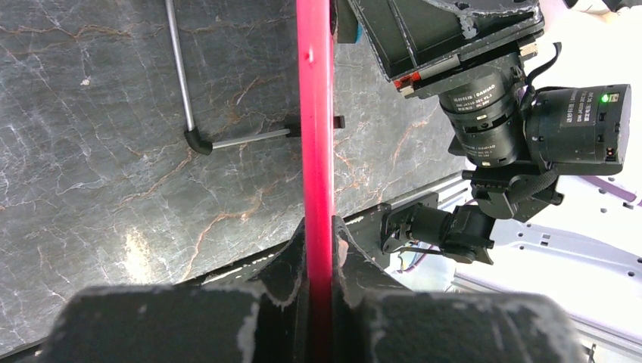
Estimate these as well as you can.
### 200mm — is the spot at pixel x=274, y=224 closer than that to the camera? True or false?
False.

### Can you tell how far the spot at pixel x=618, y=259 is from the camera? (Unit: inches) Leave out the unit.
14.8

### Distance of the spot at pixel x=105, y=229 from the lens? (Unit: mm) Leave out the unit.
223

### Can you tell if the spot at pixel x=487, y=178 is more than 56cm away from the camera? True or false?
False.

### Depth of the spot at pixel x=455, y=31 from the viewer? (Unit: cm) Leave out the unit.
21.2

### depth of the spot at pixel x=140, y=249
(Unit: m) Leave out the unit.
0.243

